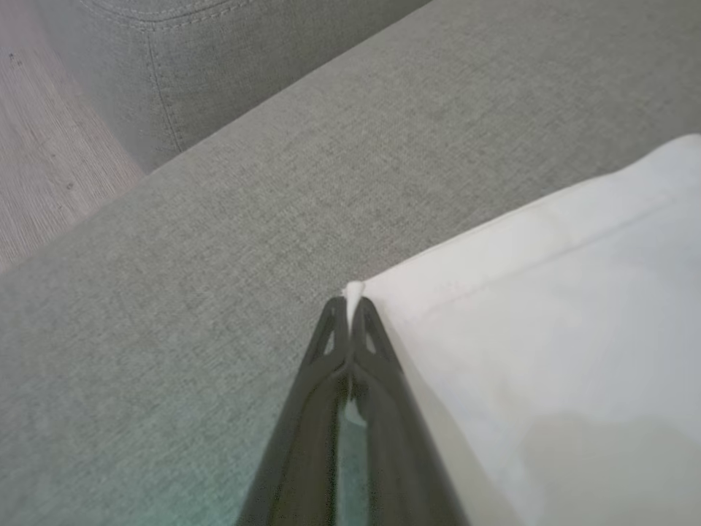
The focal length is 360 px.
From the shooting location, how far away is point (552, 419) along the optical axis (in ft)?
0.313

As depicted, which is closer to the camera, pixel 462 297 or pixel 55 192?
pixel 462 297

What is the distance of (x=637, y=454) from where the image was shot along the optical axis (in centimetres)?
9.0

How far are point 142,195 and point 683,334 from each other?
18.9 cm

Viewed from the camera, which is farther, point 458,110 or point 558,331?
point 458,110

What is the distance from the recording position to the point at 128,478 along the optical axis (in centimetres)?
9.7

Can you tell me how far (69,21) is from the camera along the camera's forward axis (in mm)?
242

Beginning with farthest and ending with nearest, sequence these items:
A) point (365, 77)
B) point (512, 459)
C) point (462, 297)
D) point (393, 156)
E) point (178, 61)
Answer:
point (178, 61) → point (365, 77) → point (393, 156) → point (462, 297) → point (512, 459)

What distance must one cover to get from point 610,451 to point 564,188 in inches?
3.28

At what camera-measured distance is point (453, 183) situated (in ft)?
0.418

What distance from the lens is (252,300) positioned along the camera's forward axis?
0.114m

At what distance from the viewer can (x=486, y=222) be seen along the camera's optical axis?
121 millimetres

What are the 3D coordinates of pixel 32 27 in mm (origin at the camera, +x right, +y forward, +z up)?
(-621, 671, 462)

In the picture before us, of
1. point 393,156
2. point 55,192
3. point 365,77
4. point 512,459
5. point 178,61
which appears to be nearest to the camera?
point 512,459

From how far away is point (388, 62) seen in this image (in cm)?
16.0

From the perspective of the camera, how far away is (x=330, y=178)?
133mm

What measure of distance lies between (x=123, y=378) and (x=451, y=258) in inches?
4.36

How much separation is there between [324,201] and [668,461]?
126mm

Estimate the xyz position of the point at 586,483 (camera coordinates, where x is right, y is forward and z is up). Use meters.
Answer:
(0.062, 0.088, -0.058)

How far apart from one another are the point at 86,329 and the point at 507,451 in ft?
0.443

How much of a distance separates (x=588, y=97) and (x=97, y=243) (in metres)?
0.197

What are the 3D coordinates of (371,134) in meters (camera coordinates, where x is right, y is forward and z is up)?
(0.008, 0.141, 0.050)

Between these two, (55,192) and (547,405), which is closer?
(547,405)
